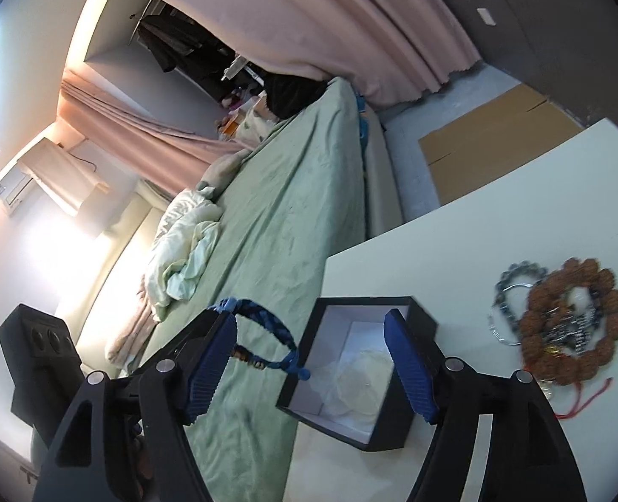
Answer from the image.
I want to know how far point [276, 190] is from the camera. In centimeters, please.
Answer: It's about 79.0 cm away.
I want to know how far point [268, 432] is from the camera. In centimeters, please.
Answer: It's about 26.8 cm away.
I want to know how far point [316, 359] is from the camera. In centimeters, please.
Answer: It's about 24.5 cm away.
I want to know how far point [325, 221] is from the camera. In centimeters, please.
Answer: It's about 48.4 cm away.
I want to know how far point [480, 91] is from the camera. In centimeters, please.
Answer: It's about 96.1 cm away.
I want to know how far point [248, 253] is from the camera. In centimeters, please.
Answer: It's about 64.3 cm away.
